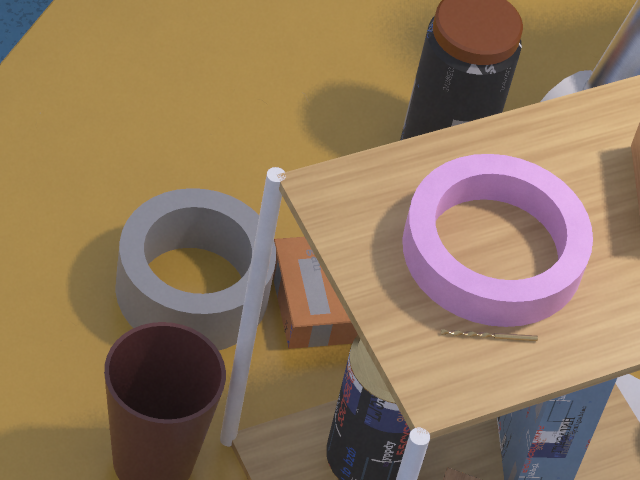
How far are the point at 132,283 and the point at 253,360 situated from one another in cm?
10.4

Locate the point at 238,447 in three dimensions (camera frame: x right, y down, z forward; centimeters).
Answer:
(-5.5, 14.1, 148.7)

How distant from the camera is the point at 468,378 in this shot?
1.20 meters

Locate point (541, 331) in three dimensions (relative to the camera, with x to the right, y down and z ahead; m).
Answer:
(0.124, 0.051, 1.228)

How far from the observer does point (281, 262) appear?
156.1 cm

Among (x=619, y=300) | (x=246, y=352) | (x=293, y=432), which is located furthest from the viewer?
(x=293, y=432)

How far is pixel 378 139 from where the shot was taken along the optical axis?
168.1 centimetres

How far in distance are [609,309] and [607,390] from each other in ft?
0.47

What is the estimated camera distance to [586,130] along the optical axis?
4.346 feet

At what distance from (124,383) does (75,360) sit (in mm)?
93

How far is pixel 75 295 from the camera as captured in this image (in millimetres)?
1555

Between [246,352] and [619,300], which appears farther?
[246,352]

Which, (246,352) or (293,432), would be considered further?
(293,432)

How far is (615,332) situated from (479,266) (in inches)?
3.37

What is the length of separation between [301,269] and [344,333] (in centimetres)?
5.6

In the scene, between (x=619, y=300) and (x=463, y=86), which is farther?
(x=463, y=86)

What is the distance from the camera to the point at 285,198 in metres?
1.27

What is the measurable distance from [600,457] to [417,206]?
0.36 metres

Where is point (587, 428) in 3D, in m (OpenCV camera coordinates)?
(0.172, 0.121, 1.411)

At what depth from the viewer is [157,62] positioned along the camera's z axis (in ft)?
5.57

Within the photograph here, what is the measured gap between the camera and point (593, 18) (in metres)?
1.79

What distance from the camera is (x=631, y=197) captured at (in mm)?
1297

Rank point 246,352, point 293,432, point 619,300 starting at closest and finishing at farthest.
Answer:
point 619,300, point 246,352, point 293,432
